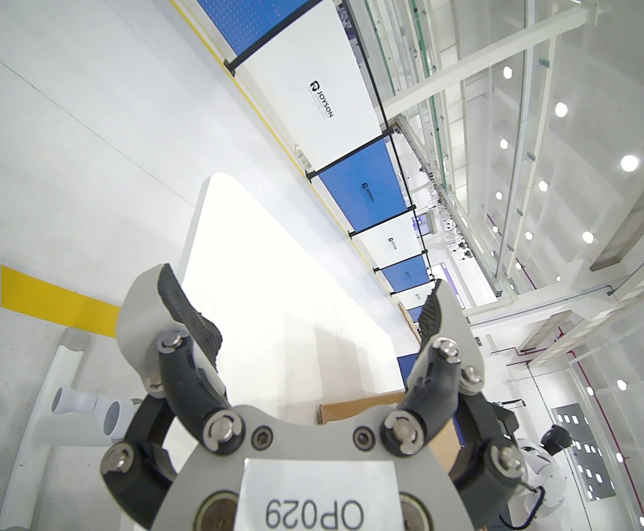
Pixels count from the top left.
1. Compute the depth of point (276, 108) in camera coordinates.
2.43 metres
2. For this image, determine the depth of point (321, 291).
0.51 metres
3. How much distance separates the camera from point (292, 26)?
1.87 metres
